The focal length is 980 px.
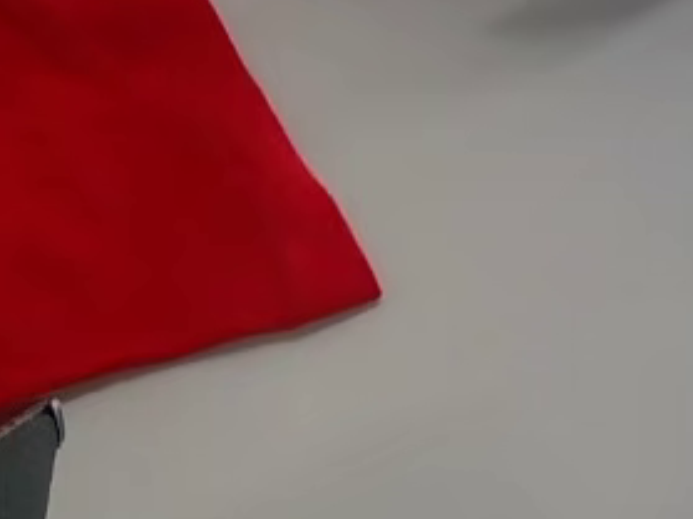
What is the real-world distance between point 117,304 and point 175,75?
68 millimetres

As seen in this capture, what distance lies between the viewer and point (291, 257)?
19.7cm

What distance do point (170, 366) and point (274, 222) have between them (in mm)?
40

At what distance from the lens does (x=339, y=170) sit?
0.21 metres

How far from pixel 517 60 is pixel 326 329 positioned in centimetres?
9.1

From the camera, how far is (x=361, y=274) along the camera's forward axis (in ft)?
0.63

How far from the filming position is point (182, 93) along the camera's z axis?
0.756 feet

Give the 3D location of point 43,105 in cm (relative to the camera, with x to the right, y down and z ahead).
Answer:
(-7.1, -3.6, 23.0)

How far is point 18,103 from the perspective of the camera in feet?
0.75

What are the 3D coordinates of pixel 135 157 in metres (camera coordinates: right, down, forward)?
(-0.047, -0.022, 0.217)

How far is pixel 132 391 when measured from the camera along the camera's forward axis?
17.7 centimetres

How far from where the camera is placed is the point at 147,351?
0.599 ft

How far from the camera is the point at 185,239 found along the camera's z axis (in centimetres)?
20.2

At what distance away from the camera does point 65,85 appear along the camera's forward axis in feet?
0.76

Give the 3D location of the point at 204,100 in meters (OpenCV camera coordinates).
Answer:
(-0.033, -0.036, 0.228)

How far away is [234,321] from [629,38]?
123 mm
